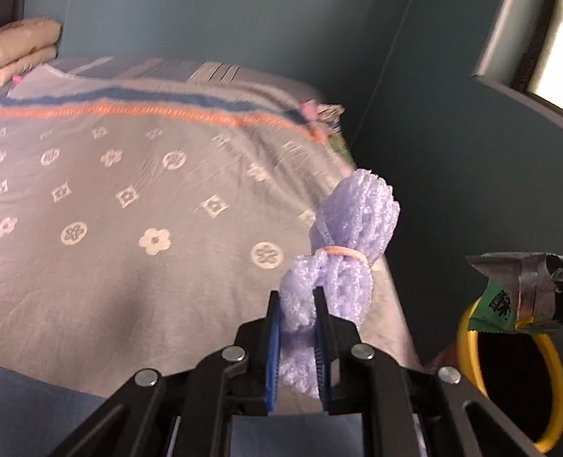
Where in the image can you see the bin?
[557, 377]

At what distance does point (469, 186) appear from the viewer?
69.9 centimetres

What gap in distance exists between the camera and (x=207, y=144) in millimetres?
549

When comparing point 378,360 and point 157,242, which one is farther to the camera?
point 157,242

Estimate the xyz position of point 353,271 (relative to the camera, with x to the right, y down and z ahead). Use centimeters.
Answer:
(3.7, 2.2, 14.3)

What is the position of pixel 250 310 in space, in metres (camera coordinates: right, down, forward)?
(-0.037, 0.099, 0.329)

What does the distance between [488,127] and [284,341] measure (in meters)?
0.865

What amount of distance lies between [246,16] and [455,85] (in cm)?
112.7

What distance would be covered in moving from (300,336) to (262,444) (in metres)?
0.189

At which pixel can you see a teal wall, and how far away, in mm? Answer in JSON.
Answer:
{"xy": [249, 9], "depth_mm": 1184}

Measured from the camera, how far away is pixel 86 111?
1.822ft

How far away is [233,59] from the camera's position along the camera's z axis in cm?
138.2

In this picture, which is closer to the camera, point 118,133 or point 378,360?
point 378,360

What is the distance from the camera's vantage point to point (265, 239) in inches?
16.59

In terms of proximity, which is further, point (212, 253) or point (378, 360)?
point (212, 253)

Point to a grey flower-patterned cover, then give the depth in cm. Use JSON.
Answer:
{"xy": [111, 216], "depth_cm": 37.8}

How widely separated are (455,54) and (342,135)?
95.9 centimetres

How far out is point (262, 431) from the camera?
0.217 meters

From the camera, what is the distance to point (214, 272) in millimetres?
358

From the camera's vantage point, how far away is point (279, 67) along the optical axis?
1.421 m
